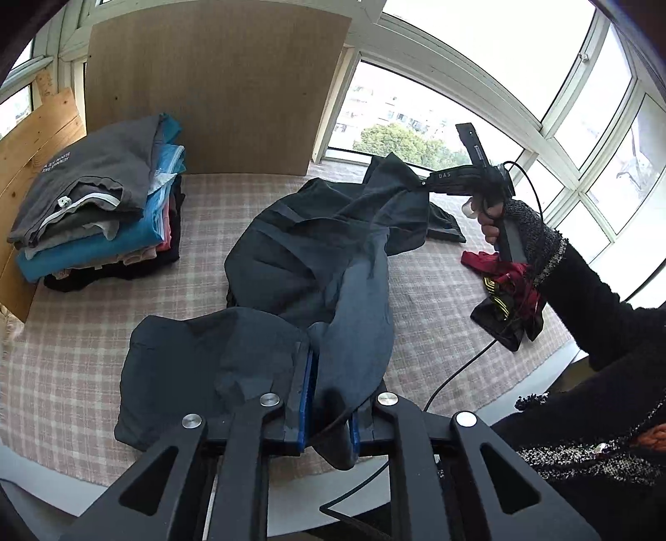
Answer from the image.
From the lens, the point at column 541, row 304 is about 0.480 metres away.
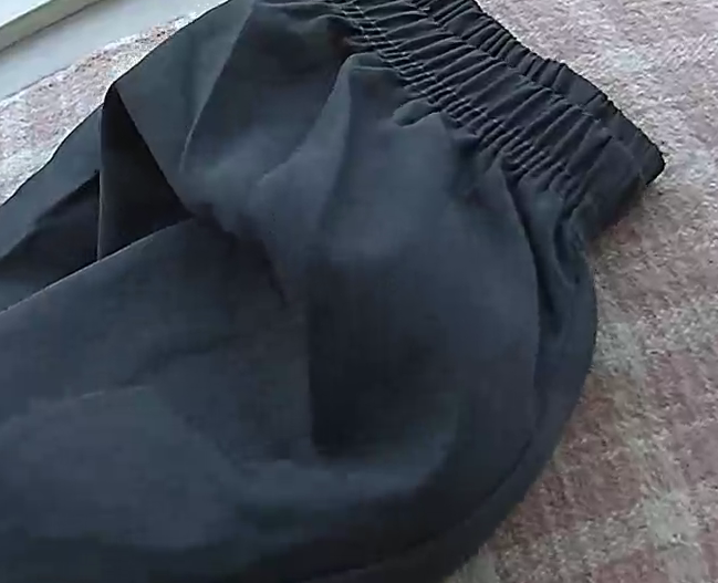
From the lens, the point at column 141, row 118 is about 0.143 metres away.
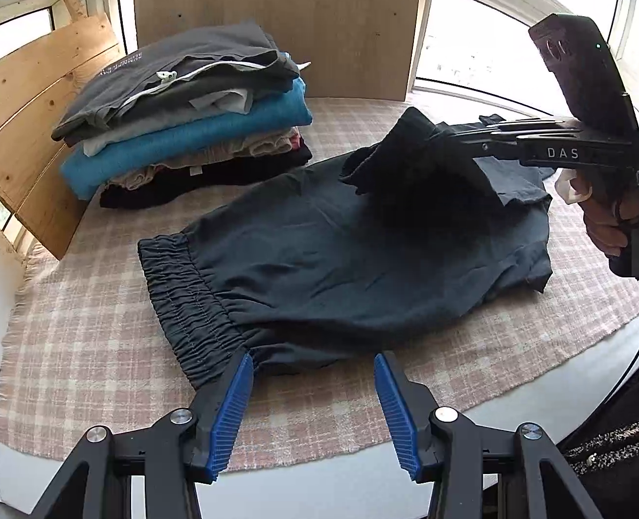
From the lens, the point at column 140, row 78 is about 0.256 metres away.
